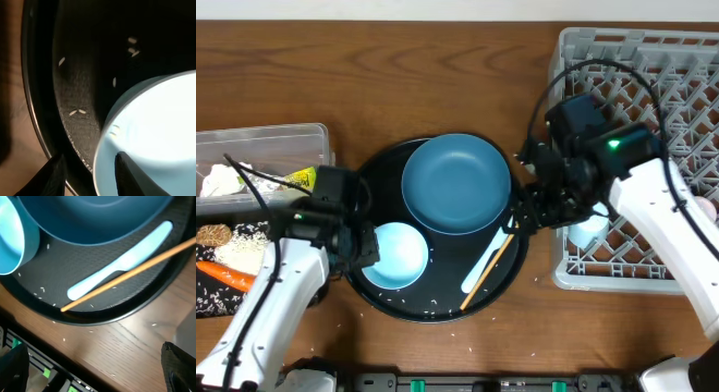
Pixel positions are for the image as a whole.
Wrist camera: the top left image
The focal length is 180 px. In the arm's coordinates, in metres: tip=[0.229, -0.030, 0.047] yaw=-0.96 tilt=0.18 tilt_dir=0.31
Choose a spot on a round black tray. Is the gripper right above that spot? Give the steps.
Round black tray: at (78, 71)
Going straight down, the gripper lands at: (86, 120)
Gap right in the image ≈ -0.007 m
Gap up in the image ≈ 0.041 m
Image right, in the arm's axes = (cos(yaw), sin(yaw)) = (cos(-0.96), sin(-0.96)) = (0.574, -0.819)
Image up, in the arm's axes = (-sin(yaw), cos(yaw)) = (0.819, 0.574)
Move = gap right × image right + gap up × image up = -0.007 × (0.574, -0.819) + 0.041 × (0.819, 0.574) = (0.030, 0.029) m
New position = tip + move = (0.229, -0.030) + (0.030, 0.029) = (0.259, -0.001) m
Distance to move = √(0.030² + 0.029²) = 0.042 m
Lined up (within 0.02 m)? 0.042 ≥ 0.02, so no
